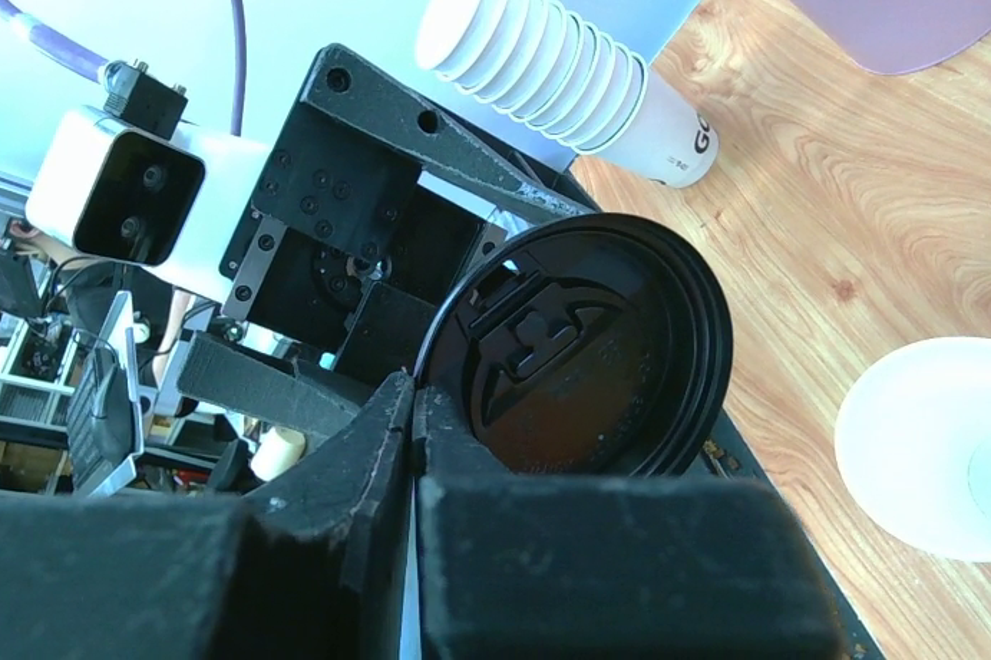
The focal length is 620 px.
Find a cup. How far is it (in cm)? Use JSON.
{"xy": [945, 415], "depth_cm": 29.4}
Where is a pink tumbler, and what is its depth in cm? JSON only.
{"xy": [904, 17], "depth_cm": 37.2}
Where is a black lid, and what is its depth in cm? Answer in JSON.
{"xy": [578, 345], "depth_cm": 16.2}
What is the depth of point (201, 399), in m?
0.20
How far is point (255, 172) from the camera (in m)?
0.22
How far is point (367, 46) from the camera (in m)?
0.65
